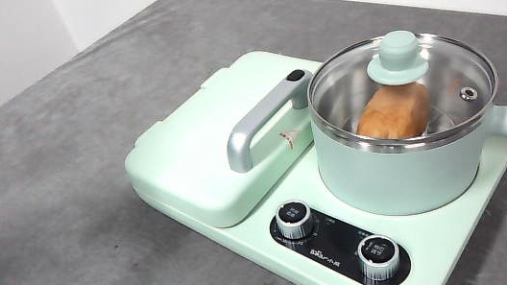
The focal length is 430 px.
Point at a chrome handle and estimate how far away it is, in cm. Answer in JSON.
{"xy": [259, 122], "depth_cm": 42.1}
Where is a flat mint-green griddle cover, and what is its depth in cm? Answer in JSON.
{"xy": [213, 154], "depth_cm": 45.9}
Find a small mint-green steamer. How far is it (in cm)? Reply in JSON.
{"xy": [399, 167], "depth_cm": 35.2}
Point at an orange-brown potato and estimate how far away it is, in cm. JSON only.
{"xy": [393, 111], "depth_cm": 37.0}
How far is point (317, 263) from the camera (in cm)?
38.1
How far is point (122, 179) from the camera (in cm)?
60.2
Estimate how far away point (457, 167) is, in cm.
36.2
